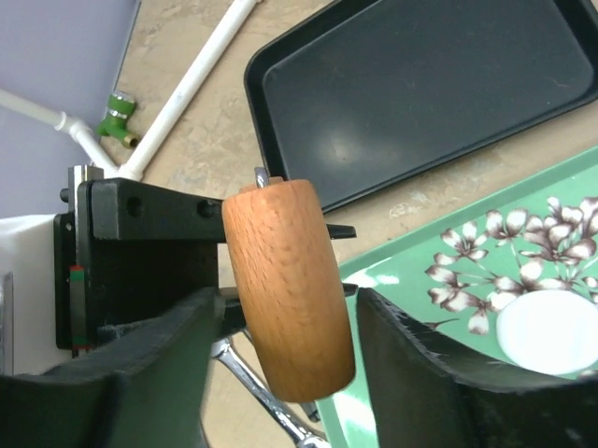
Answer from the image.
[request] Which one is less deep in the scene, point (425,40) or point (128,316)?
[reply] Point (128,316).
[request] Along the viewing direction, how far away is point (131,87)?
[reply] ~67.6 centimetres.
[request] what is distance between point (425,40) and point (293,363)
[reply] ~42.5 centimetres.
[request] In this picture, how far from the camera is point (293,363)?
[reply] ~11.6 centimetres.
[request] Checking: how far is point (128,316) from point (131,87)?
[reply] ~62.1 centimetres.
